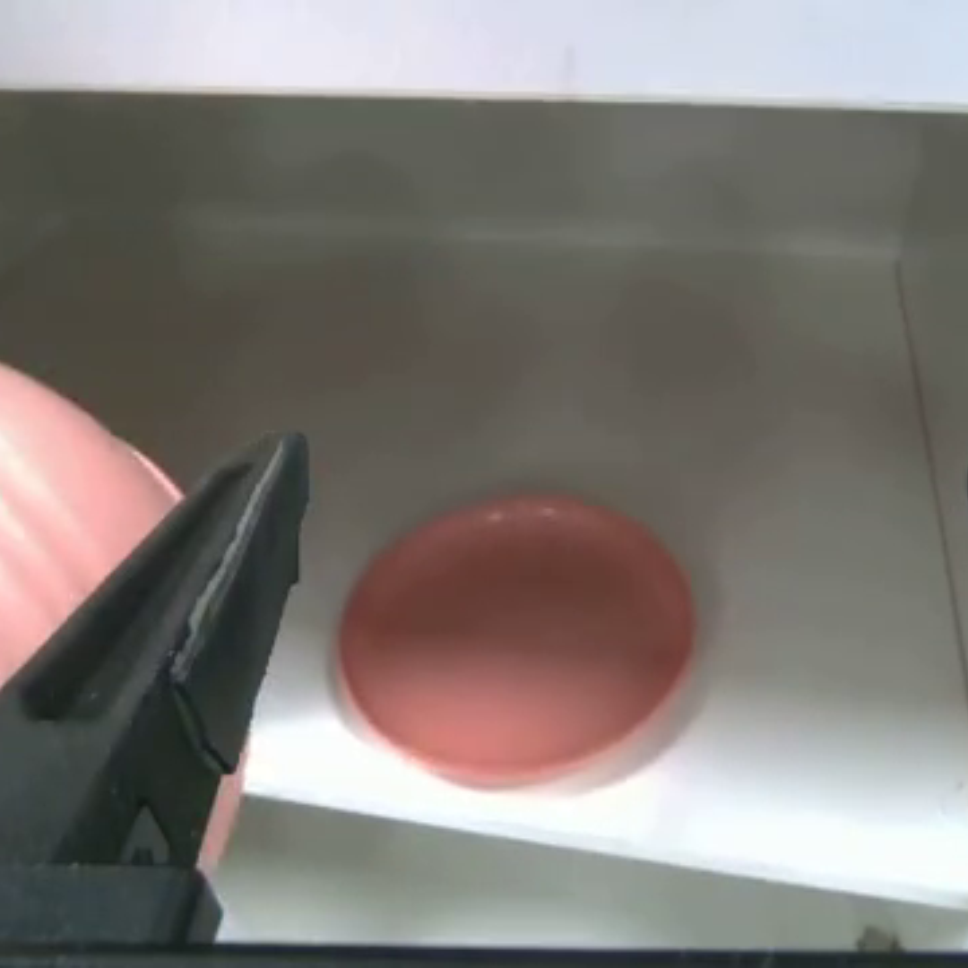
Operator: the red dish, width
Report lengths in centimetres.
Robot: I'd say 17.8 centimetres.
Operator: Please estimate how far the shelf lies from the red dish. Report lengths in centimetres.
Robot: The distance is about 16.8 centimetres.
